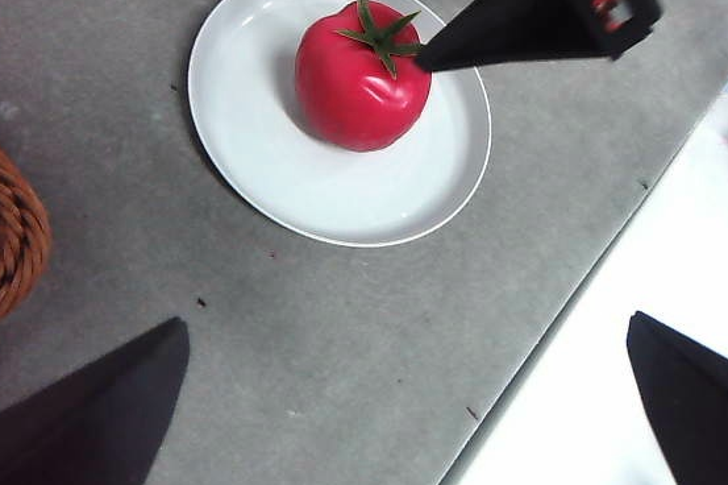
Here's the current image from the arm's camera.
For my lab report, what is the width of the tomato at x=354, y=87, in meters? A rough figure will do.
about 0.07m
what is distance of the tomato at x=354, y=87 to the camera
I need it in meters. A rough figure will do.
about 0.31m
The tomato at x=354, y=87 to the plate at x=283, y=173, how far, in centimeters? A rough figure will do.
about 7cm
